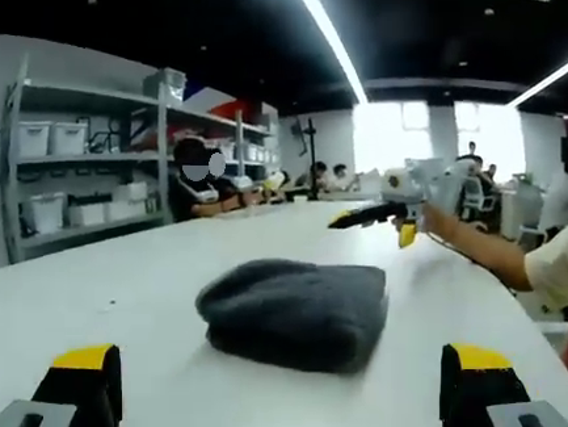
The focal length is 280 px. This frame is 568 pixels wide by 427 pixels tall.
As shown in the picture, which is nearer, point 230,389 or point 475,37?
point 230,389

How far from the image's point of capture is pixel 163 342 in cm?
27.1

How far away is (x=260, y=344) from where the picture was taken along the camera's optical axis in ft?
0.810

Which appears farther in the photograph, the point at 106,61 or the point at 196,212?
the point at 106,61

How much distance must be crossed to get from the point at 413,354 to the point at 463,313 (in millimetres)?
123

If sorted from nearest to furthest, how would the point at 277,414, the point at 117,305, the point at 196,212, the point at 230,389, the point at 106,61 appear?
the point at 277,414 < the point at 230,389 < the point at 117,305 < the point at 196,212 < the point at 106,61

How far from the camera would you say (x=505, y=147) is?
4556mm

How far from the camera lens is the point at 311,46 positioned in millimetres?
3308

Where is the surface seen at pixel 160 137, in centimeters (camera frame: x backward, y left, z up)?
(-240.0, 116.6, 73.4)

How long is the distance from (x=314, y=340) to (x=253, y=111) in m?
5.324

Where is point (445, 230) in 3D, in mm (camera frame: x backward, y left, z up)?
(-496, -327, -31)

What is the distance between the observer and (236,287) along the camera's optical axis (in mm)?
287

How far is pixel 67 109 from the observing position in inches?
76.10

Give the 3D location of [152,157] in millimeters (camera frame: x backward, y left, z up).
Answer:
(-2337, 1205, 532)

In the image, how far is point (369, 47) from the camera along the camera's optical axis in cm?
351.5

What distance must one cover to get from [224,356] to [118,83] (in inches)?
131.95

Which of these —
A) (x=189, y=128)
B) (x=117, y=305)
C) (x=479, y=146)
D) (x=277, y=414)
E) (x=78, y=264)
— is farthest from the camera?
(x=479, y=146)

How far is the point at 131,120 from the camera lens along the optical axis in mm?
2765

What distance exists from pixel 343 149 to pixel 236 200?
4.939 meters

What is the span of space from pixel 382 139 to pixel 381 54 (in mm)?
2250

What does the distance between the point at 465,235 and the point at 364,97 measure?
524.4 cm

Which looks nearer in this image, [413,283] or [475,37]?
[413,283]

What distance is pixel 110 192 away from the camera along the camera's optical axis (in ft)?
8.392
